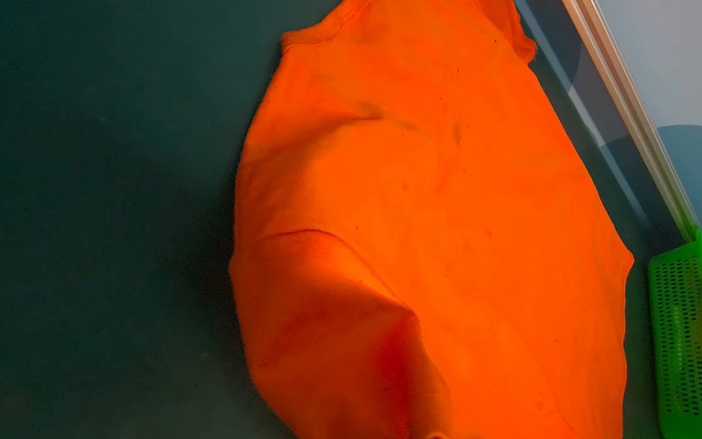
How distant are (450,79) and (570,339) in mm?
285

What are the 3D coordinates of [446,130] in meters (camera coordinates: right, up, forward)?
(0.081, 0.069, 0.320)

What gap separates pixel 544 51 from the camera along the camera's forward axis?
1.738ft

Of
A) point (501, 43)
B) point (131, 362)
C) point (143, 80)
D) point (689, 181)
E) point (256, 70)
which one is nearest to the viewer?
point (131, 362)

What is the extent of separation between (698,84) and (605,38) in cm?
18.9

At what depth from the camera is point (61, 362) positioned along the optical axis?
6.35 inches

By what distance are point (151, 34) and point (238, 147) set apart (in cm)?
6.1

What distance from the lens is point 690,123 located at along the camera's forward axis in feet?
1.82

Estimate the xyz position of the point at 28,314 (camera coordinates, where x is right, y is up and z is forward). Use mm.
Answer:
(-112, -31, 159)

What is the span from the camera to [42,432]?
0.508 feet

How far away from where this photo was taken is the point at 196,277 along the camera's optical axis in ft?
0.63

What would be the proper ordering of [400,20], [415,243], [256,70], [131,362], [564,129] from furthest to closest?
[564,129], [400,20], [415,243], [256,70], [131,362]

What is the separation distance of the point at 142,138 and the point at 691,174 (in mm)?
831

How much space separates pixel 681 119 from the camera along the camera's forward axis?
557 millimetres

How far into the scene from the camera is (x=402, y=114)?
29.0 centimetres

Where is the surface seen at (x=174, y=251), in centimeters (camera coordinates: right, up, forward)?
(-7.7, -1.3, 19.0)

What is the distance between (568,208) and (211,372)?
429 millimetres

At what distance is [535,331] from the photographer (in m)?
0.35

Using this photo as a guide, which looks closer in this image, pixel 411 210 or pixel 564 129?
pixel 411 210

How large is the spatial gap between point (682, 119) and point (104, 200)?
75.2 centimetres

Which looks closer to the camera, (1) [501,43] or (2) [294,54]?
(2) [294,54]

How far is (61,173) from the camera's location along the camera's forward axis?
0.17 meters

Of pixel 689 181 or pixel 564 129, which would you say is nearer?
pixel 564 129
